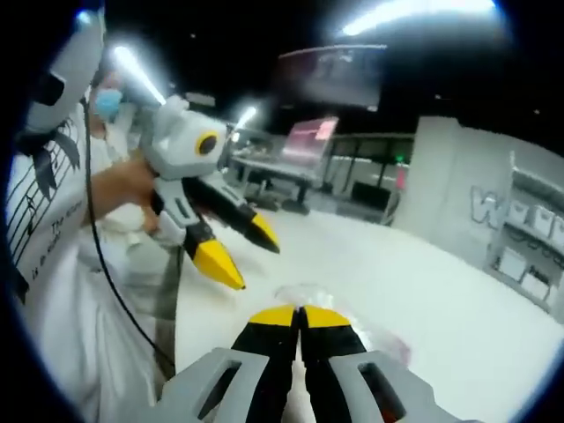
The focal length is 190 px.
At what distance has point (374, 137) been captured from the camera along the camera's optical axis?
3.75m

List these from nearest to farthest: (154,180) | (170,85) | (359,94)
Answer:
(154,180), (359,94), (170,85)

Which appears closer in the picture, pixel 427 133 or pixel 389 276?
pixel 389 276

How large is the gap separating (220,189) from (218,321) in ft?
0.45

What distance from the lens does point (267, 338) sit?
0.215 ft

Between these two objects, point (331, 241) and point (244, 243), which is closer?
point (244, 243)

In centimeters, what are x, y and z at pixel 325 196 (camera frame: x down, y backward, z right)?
(-30.2, -239.9, 40.8)

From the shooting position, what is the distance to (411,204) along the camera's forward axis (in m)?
2.33

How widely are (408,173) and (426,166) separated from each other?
0.32 meters

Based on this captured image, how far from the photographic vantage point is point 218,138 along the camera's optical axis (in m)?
0.17

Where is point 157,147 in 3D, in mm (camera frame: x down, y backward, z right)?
(-70, -137, -134)

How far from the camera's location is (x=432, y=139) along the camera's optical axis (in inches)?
81.88

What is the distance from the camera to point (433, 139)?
207.0 cm

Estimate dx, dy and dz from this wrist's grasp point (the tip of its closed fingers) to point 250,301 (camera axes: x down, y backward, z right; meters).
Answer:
(0.018, -0.024, -0.050)

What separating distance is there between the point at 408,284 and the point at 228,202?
31.7 cm

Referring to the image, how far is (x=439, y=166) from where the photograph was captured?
2.00 meters

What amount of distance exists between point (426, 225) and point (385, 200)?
2.692 feet

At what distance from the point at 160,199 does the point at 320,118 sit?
72.0 cm

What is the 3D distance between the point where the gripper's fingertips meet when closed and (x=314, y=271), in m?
0.12

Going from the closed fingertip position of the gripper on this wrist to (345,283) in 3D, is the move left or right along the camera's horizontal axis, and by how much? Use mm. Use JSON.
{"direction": "right", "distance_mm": 57}

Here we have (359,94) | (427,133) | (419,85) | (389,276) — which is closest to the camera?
(389,276)

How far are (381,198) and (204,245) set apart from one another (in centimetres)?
317.6

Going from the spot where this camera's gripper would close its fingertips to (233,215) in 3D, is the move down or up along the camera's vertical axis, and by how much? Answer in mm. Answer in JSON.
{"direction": "up", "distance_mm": 60}

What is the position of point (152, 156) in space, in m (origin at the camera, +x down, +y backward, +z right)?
(-0.064, -0.142, -0.144)

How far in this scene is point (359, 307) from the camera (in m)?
0.18

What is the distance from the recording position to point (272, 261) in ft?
0.80
